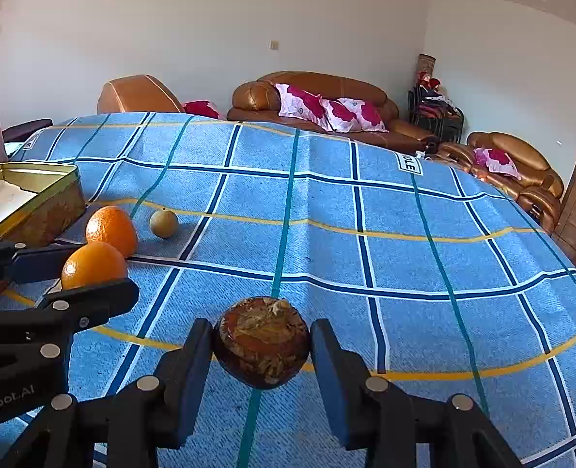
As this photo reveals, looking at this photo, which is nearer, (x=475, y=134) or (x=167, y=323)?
(x=167, y=323)

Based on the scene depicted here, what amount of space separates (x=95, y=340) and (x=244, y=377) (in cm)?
11.8

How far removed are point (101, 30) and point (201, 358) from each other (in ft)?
8.66

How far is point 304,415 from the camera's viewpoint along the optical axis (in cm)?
13.5

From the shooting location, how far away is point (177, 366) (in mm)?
78

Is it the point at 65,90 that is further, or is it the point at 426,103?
the point at 426,103

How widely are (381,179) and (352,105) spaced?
265.4 centimetres

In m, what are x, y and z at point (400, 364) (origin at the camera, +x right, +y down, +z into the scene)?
(0.076, 0.084, 0.173)

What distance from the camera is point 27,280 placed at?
0.11 m

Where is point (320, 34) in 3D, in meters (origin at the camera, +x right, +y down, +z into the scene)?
(0.394, -2.120, 2.633)

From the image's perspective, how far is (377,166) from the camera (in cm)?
35.9

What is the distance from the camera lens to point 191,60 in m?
2.16

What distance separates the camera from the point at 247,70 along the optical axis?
2.49m

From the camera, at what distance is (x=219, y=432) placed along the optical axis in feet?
0.40

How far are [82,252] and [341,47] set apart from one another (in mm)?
3513

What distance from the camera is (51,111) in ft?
5.50

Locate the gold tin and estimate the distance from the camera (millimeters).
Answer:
(38, 207), 198 millimeters
